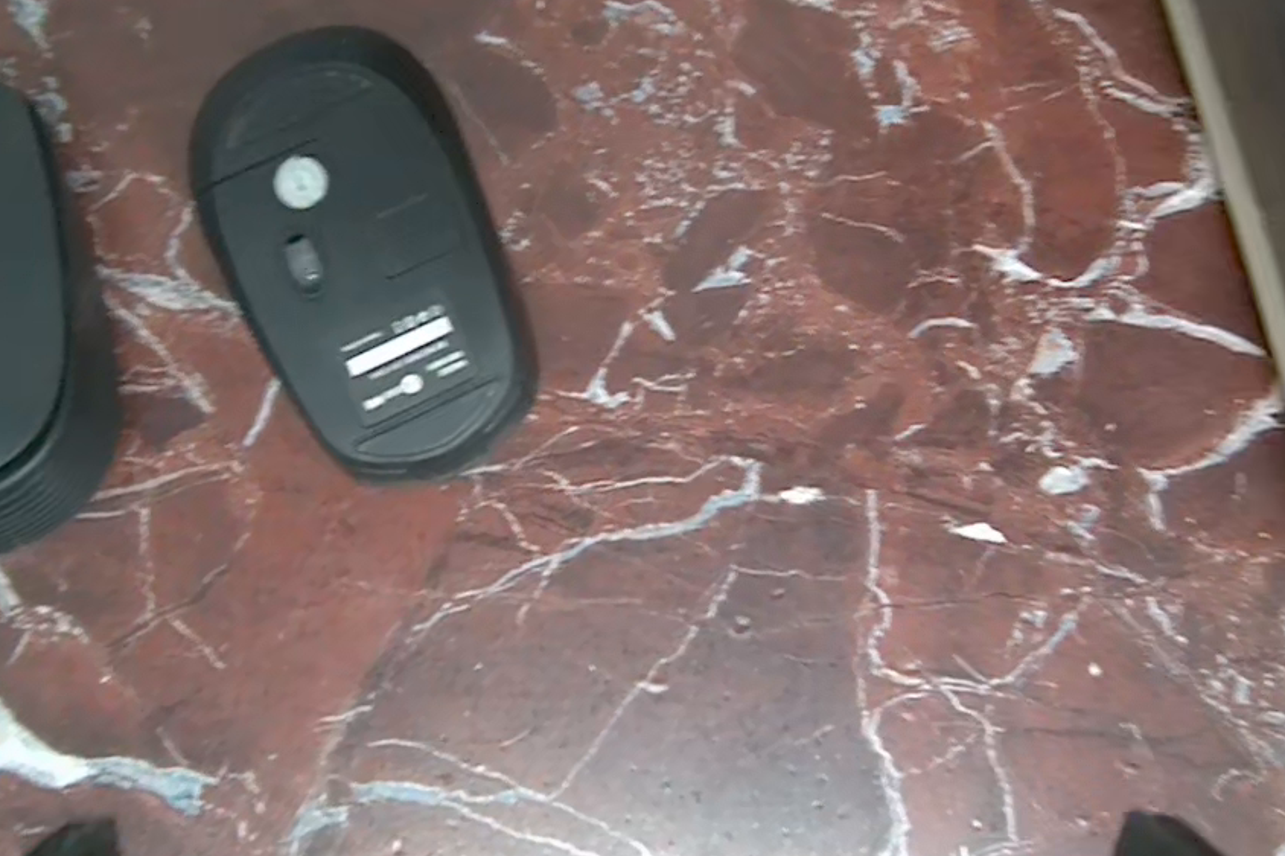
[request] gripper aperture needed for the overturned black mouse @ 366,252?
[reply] 2.2 in
